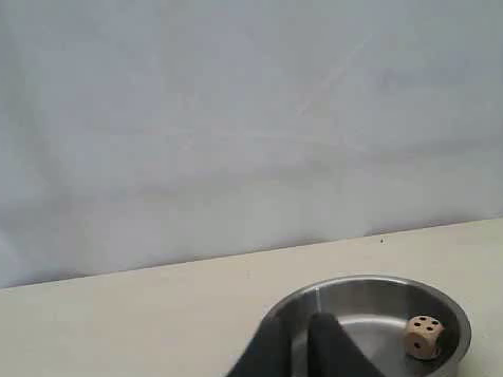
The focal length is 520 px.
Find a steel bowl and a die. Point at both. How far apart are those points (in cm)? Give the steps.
Steel bowl: pixel (374, 306), depth ≈ 52.6 cm
Die: pixel (423, 330), depth ≈ 45.9 cm
Difference in the image plane ≈ 3.2 cm
Depth difference = 52.6 - 45.9 = 6.7 cm
Distance = sqrt(difference in the image plane^2 + depth difference^2) = sqrt(3.2^2 + 6.7^2) = 7.4 cm
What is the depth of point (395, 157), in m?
0.692
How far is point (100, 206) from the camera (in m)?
0.691
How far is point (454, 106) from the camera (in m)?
0.666
